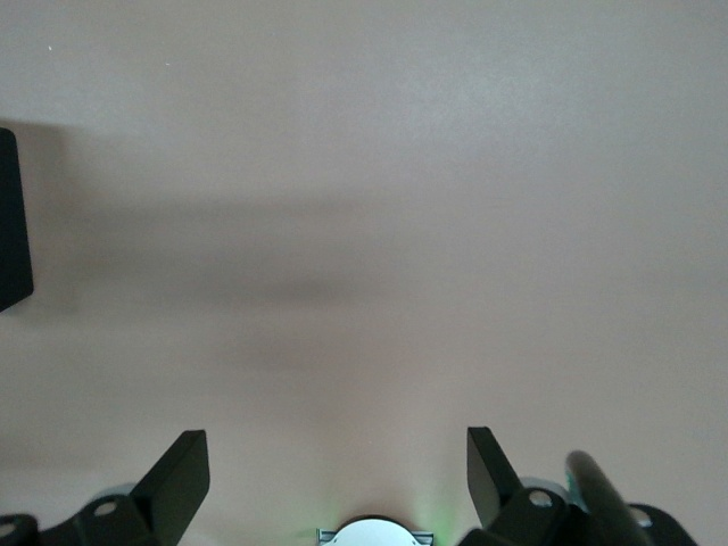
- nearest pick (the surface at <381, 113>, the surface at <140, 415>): the surface at <381, 113>
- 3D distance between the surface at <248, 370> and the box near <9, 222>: 358 millimeters
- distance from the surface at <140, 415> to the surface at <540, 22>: 757 millimeters
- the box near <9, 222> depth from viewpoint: 553 millimeters
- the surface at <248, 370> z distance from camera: 634 millimeters
